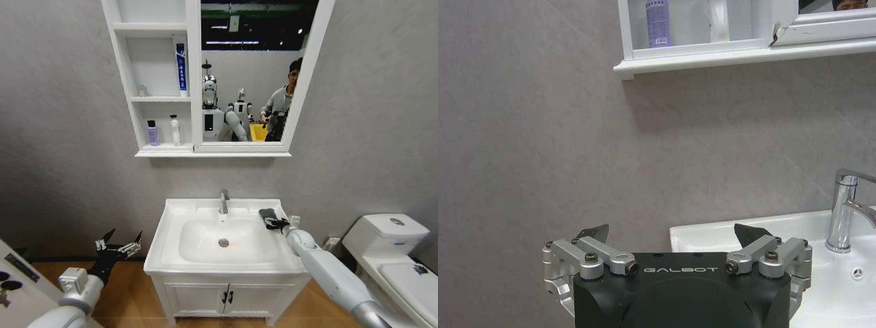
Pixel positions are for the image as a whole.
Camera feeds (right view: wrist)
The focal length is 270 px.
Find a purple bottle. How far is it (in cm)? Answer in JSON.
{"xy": [658, 21], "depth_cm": 51.3}
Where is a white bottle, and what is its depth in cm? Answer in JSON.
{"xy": [719, 16], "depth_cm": 51.1}
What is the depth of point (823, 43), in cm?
49.9
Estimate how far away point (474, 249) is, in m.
0.69
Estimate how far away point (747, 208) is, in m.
0.69
